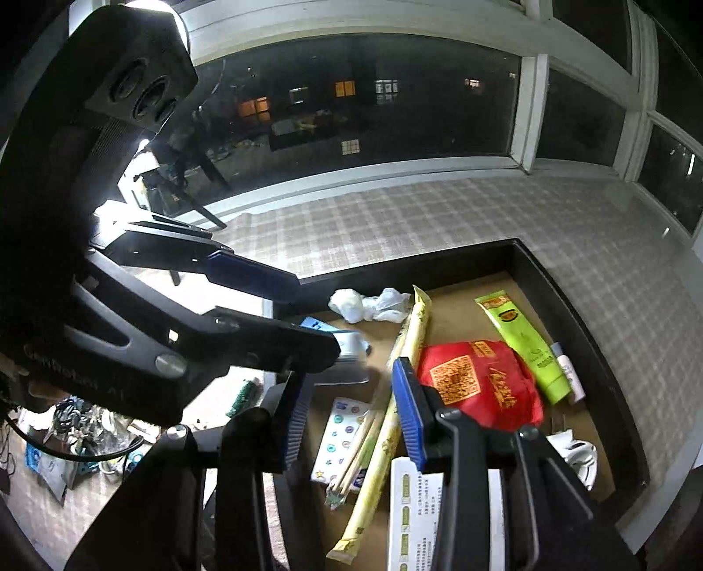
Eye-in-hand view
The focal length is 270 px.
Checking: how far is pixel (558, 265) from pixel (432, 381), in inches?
Estimated: 12.2 in.
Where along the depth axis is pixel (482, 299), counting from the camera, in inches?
It's roughly 11.8 in from the lens.
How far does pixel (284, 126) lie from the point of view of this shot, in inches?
That's 16.9 in.
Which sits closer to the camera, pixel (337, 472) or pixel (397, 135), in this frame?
Pretty sure it's pixel (337, 472).
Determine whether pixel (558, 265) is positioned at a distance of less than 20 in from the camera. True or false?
True
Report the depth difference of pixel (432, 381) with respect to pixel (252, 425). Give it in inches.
Pixel (432, 381) is farther by 5.1 in.
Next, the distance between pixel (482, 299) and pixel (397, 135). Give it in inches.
Somewhere around 15.3 in.
